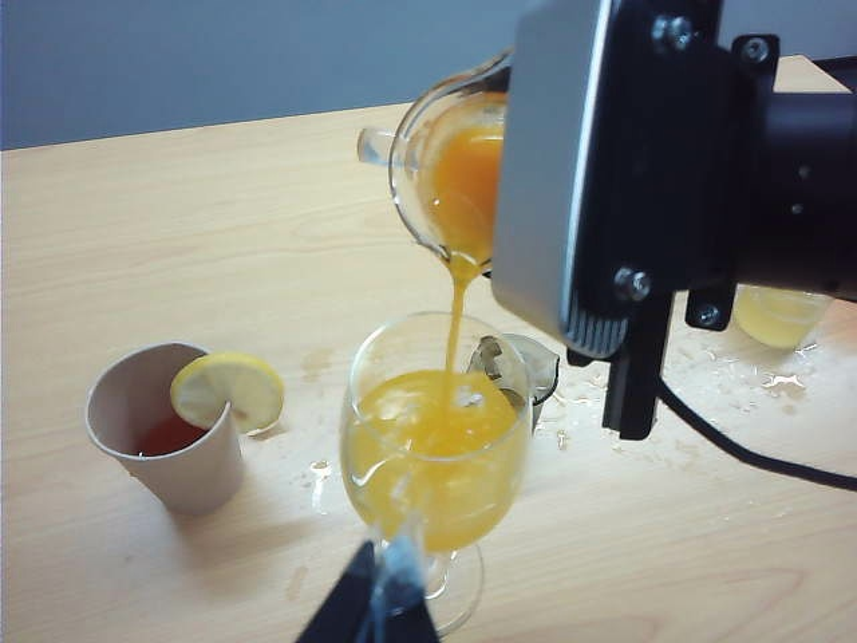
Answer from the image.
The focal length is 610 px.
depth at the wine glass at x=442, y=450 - 23.4 centimeters
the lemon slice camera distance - 32.7 centimeters
